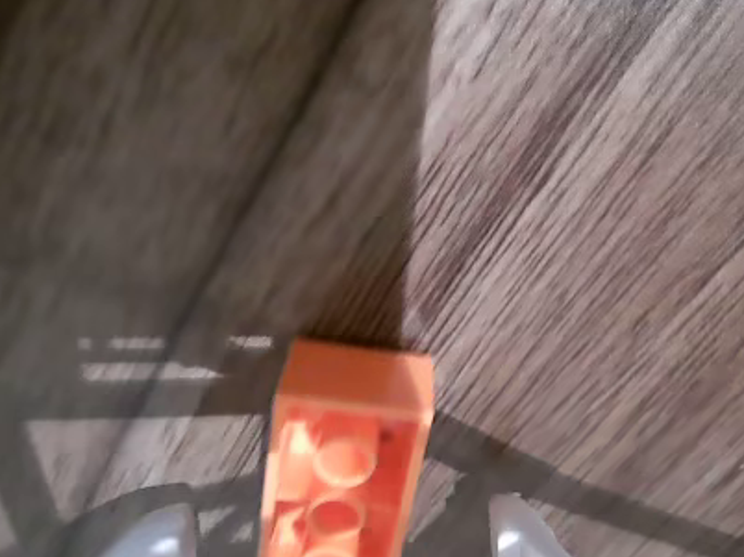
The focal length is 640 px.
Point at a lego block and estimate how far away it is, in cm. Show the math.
Location: (339, 482)
Edge pixels: (266, 472), (414, 491)
Apparent size = √((414 − 266)² + (491 − 472)²) = 149 px
Real size ≈ 1.6 cm
Depth = focal length × real size ÷ apparent size = 640 × 1.6 ÷ 149 = 6.9 cm
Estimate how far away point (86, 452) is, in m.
0.082
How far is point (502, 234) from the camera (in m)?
0.069
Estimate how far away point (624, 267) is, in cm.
7.1
